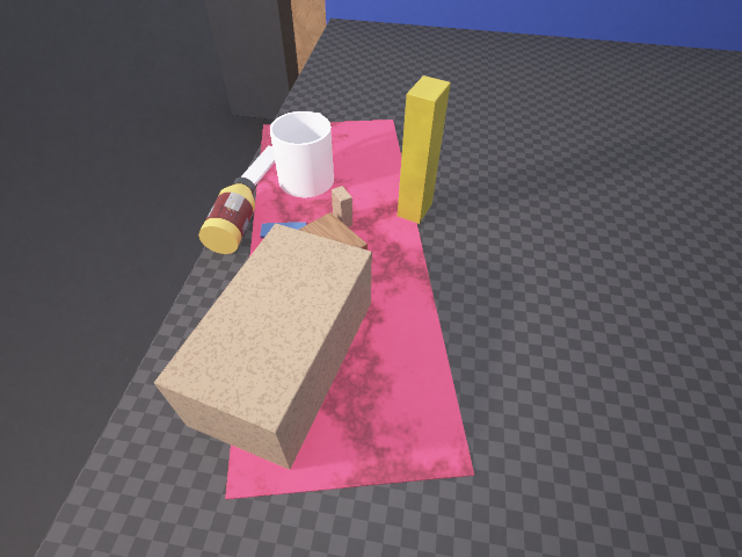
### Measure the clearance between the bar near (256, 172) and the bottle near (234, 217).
0.03 meters

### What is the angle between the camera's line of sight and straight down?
40°

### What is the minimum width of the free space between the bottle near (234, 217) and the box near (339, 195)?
0.11 meters

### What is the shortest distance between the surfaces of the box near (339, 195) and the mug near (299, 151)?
0.06 meters

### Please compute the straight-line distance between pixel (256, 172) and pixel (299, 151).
0.12 meters

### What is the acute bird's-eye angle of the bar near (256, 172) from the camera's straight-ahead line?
19°

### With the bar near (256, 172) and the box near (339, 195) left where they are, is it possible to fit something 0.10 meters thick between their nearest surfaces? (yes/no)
Yes

